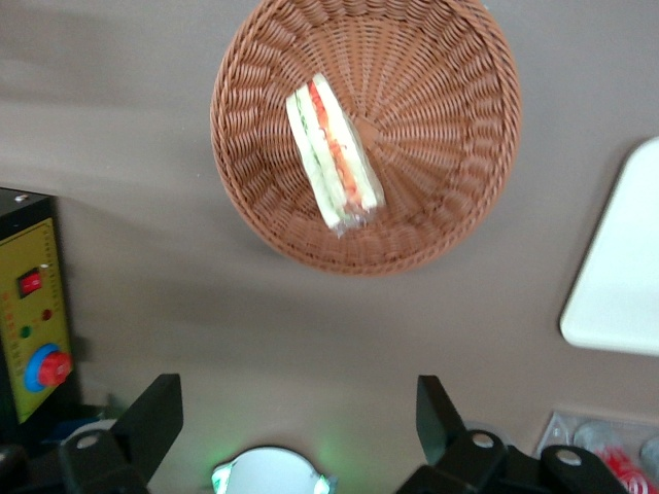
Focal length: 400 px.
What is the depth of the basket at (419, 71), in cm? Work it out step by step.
Real span ≈ 29.2 cm
Edges: (212, 137), (518, 137)
Span in the image = 518 - 212 = 306 px
Depth = focal length × real span / span in the image = 400 × 29.2 / 306 = 38.2 cm
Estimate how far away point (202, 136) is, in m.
0.437
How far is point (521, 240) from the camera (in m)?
0.474
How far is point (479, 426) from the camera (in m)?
0.598
